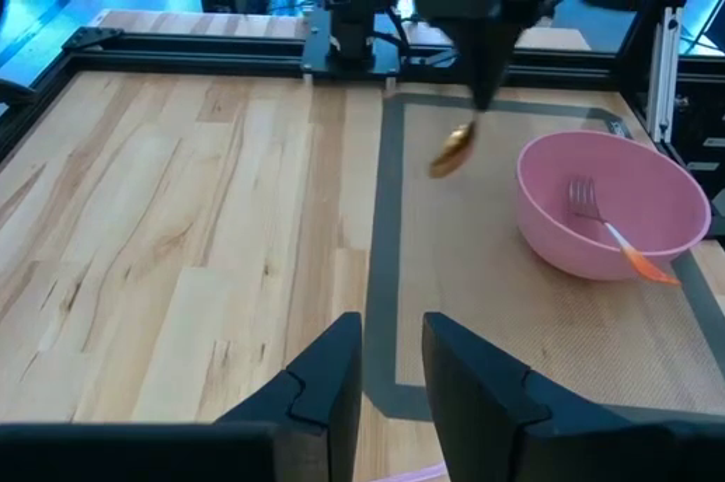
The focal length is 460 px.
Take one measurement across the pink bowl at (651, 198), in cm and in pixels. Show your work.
True span: about 14.9 cm
Edge pixels: (516, 205), (708, 205)
Apparent span = 708 - 516 = 192 px
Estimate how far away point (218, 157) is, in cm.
49.8
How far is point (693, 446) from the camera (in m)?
0.035
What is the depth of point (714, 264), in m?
0.412
